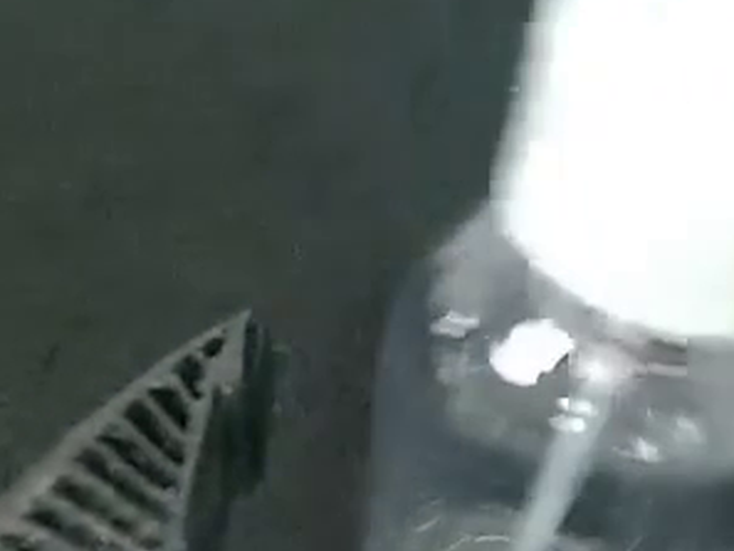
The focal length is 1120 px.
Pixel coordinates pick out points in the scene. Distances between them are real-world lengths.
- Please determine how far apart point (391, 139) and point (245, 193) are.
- 31mm.
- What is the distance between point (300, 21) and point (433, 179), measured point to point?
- 56mm.
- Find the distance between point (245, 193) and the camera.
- 215mm.
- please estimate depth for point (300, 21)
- 245mm.
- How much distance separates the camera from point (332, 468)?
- 182mm.
